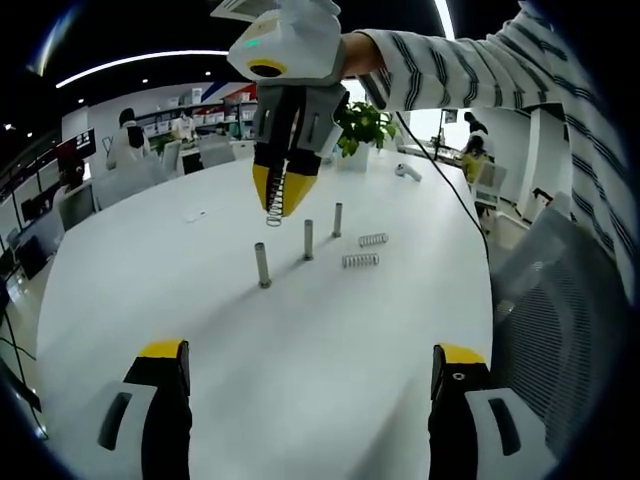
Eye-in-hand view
[request] Where along the depth axis is the point at [146, 265], counting from the camera, in mm?
[reply] 276 mm
[request] Need depth of the point at [284, 247] from the camera. In mm, please.
[reply] 332 mm
[request] Is the point at [168, 112] or the point at [197, 192] the nearer one?
[reply] The point at [197, 192]
[request] is the point at [183, 108] more distant from the lens than the point at [248, 95]
Yes or no?
[reply] No
[request] What's the depth of the point at [362, 103] in this frame, in mm?
[reply] 700 mm
[request] How far are the point at [284, 247] and the point at [168, 112] from each other, in mm?
[reply] 6120 mm
